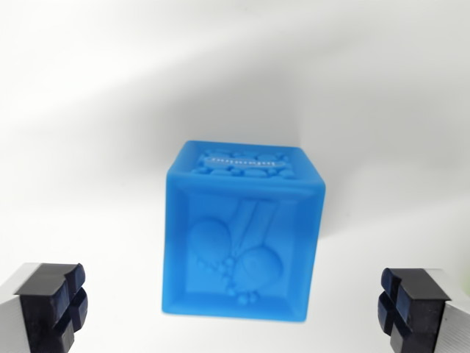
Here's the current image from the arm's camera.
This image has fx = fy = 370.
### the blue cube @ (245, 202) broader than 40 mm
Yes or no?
yes

